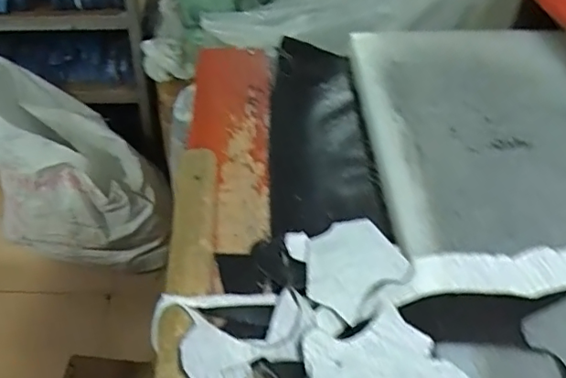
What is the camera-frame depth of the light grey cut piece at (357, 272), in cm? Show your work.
Opposite edges: (312, 300), (381, 231)
True size across the view ≈ 10.1 cm
Apparent size = √((381 - 312)² + (300 - 231)²) = 98 px
Focal length ≈ 540 px
Distance from the camera = focal length · true size / apparent size = 540 · 10.1 / 98 = 55.7 cm
